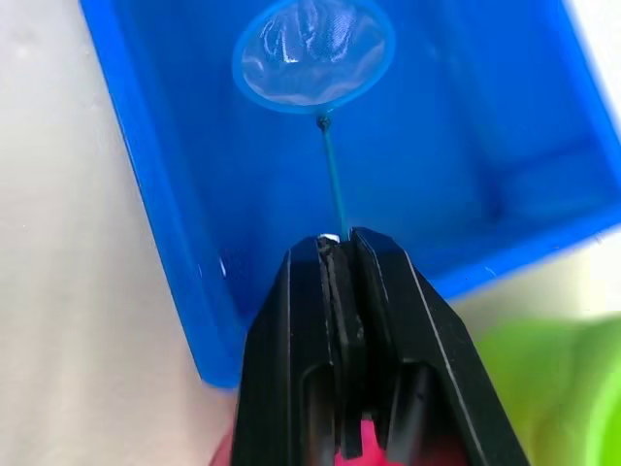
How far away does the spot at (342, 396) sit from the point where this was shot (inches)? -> Roughly 2.4 in
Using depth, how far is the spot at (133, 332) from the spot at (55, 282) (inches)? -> Roughly 1.6 in
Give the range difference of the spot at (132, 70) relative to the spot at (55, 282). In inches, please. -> Roughly -2.0 in
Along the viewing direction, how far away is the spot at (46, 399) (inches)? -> Roughly 6.4 in
